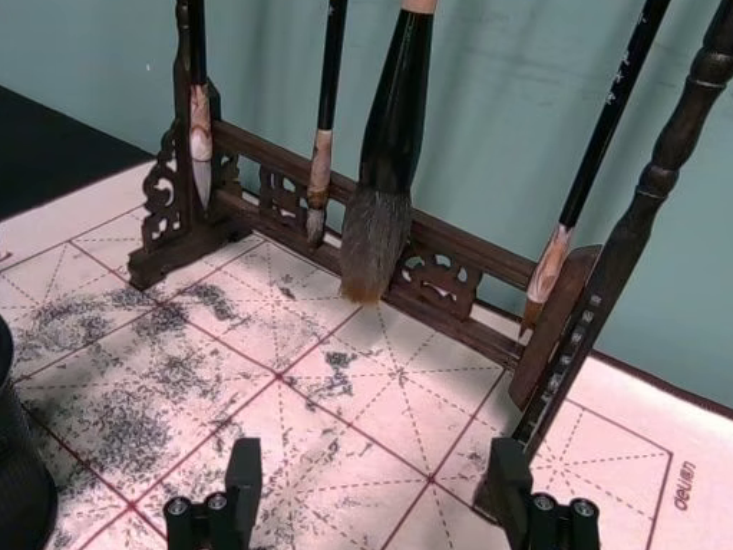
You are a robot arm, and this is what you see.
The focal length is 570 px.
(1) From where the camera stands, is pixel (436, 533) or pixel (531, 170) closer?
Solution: pixel (436, 533)
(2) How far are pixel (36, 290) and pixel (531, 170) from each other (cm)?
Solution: 31.0 cm
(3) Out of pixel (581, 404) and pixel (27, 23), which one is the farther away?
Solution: pixel (27, 23)
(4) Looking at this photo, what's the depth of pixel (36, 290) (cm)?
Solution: 33.9 cm
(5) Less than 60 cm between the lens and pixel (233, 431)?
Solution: yes
